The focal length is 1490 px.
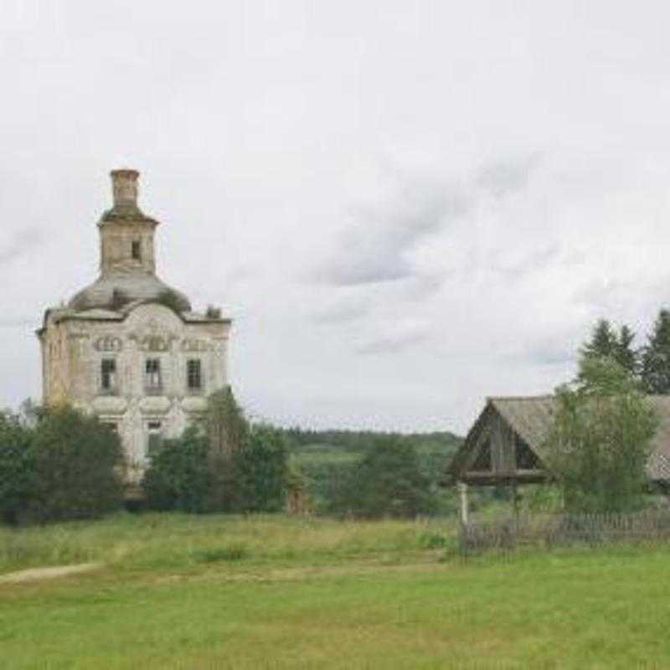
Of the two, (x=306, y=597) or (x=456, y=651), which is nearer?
(x=456, y=651)

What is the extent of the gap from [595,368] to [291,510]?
108 feet

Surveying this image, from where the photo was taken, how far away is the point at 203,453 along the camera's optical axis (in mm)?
63125

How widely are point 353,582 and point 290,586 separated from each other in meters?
1.13

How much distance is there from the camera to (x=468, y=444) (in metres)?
41.8

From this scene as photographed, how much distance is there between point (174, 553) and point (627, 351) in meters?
38.7

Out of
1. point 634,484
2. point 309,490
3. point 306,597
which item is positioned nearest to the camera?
point 306,597

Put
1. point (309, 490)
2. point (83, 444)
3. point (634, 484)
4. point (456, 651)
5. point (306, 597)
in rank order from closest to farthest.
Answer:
point (456, 651)
point (306, 597)
point (634, 484)
point (83, 444)
point (309, 490)

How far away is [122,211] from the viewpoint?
68312 millimetres

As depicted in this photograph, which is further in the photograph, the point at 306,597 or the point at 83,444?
the point at 83,444

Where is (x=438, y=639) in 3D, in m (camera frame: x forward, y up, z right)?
(17.14, -3.51, 1.19)

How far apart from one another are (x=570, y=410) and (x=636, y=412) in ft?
4.84

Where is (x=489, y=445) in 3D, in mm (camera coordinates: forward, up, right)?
(41500, -3076, 4315)

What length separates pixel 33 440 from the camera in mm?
59781

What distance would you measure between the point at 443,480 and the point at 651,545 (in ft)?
42.4

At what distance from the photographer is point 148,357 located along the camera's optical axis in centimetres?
6694

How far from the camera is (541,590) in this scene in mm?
21453

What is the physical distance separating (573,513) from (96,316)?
1450 inches

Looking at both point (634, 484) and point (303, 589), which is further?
point (634, 484)

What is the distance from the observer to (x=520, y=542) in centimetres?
3186

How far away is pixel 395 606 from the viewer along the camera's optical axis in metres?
20.9

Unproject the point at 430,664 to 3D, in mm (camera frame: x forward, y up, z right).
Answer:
(15117, -3353, 967)

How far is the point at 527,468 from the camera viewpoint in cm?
3972
